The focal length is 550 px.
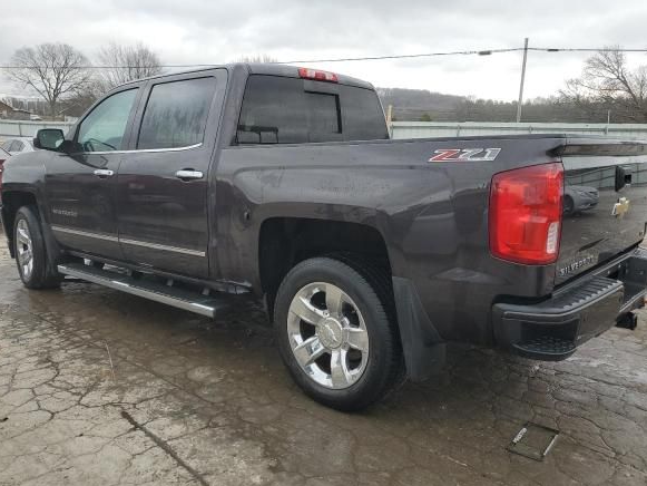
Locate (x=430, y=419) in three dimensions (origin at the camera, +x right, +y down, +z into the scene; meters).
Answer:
(0.59, 0.97, 2.98)

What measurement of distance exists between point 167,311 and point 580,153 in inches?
145

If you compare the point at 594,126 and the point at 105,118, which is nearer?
the point at 105,118

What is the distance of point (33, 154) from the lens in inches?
206

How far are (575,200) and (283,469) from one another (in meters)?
1.78

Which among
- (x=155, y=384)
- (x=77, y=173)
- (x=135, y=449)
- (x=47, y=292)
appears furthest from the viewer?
(x=47, y=292)

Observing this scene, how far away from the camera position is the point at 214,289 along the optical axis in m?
3.64

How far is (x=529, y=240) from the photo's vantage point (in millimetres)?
2270

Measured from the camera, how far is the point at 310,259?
10.1ft

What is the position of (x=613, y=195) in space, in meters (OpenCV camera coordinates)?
(1.47, -0.24, 2.75)

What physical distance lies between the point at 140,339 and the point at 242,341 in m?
0.77

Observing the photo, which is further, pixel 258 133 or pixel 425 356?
pixel 258 133

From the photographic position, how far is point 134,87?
4296 millimetres

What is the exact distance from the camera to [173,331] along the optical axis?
4.36 m

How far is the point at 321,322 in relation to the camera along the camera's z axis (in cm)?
300

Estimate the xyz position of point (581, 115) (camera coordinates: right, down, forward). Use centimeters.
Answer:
(1618, -798, 3394)

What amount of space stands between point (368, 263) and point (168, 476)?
1.40m

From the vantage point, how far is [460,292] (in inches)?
96.2

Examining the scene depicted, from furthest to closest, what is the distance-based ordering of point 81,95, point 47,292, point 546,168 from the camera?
point 81,95 → point 47,292 → point 546,168

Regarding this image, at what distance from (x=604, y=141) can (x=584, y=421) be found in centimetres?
151

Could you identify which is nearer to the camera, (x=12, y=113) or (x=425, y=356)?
(x=425, y=356)

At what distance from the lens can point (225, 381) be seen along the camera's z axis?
135 inches

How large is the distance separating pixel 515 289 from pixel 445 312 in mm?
339
